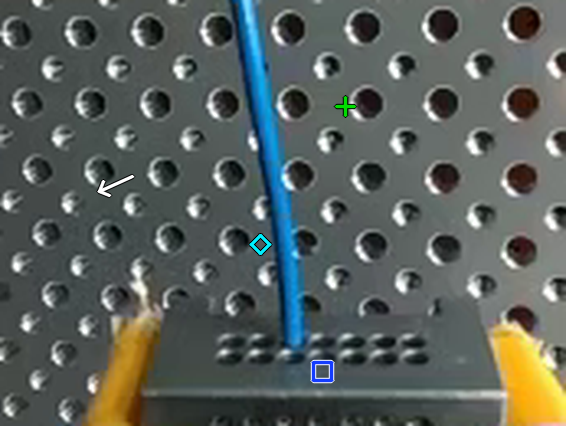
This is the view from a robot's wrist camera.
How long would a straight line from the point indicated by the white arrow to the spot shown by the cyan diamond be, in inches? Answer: 2.0 inches
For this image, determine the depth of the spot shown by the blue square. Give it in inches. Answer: 4.3 inches
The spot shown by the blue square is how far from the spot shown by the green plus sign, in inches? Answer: 6.3 inches
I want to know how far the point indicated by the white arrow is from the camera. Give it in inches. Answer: 11.4 inches
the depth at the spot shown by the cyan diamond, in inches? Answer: 11.1 inches
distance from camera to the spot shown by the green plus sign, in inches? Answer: 10.3 inches
